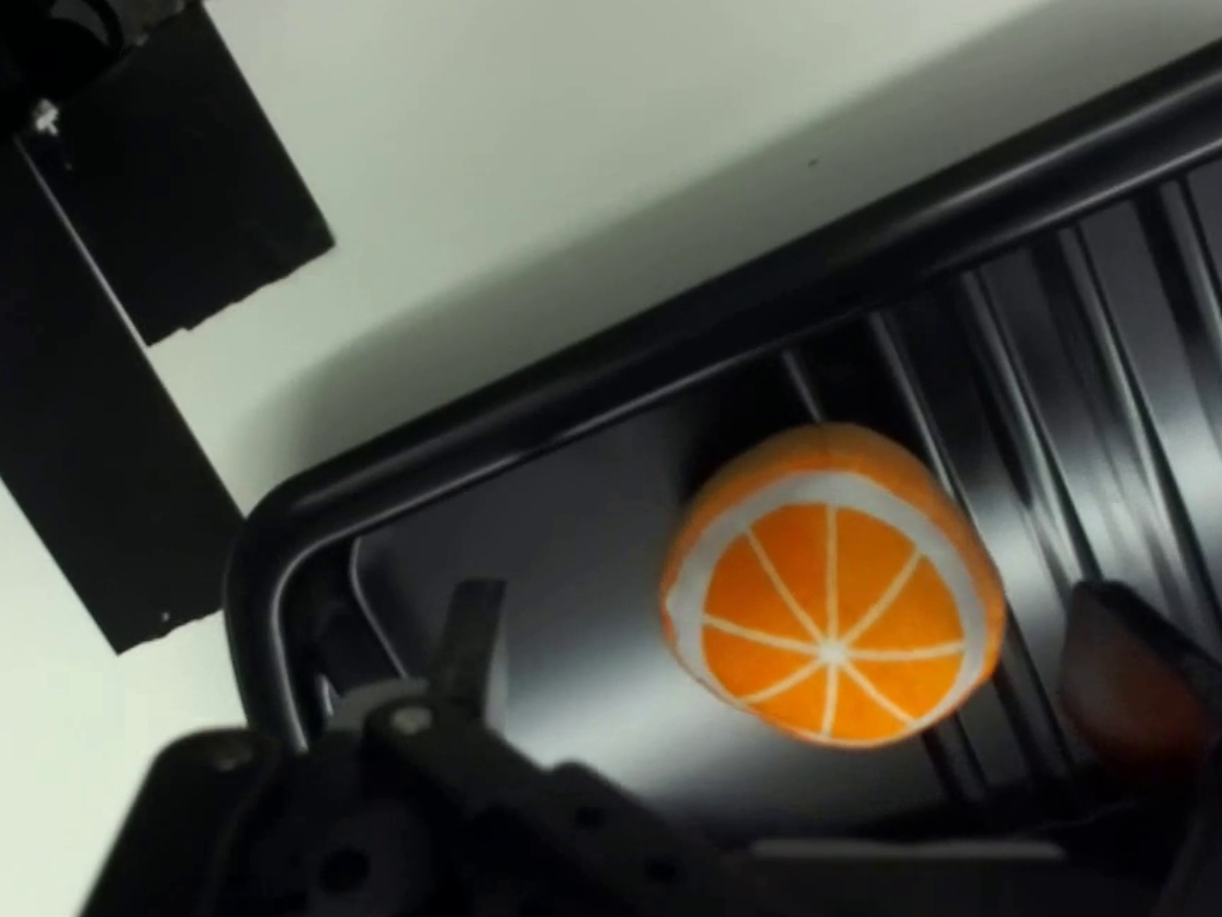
**Question:** Am I right that the orange-slice toy at 838,586 is wider than 0.1 m? (yes/no)
**Answer:** no

**Question:** Looking at this photo, what's the depth of the black ribbed tray at 577,423? Reply in plain English.
**Answer:** The depth at the black ribbed tray at 577,423 is 0.179 m.

